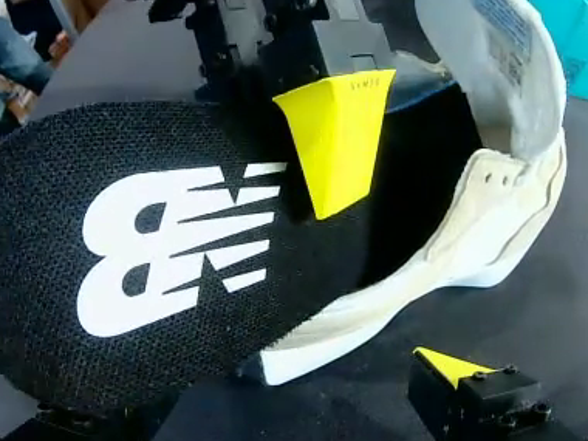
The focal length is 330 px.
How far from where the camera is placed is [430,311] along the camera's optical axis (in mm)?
184

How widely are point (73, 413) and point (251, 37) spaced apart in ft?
0.379

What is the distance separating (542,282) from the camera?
187mm

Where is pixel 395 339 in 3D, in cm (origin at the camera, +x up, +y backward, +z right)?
(-7.1, -17.8, 6.1)

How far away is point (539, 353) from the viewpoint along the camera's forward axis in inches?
6.43

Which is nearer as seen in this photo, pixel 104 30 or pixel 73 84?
pixel 73 84

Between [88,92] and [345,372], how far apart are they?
0.392m

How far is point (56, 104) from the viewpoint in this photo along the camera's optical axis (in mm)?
310

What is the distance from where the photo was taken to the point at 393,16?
35.7 cm

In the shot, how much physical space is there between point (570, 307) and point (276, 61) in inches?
10.23

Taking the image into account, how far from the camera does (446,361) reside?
3.44 inches

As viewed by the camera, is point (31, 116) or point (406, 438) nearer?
point (406, 438)

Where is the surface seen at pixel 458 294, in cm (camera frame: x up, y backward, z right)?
(-4.7, -18.8, 10.7)

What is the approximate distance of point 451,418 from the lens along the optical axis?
0.068m

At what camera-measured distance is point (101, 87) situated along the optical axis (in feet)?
1.027

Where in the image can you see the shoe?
[482, 228]

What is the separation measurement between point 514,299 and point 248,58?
21.7 cm

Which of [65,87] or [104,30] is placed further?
[104,30]
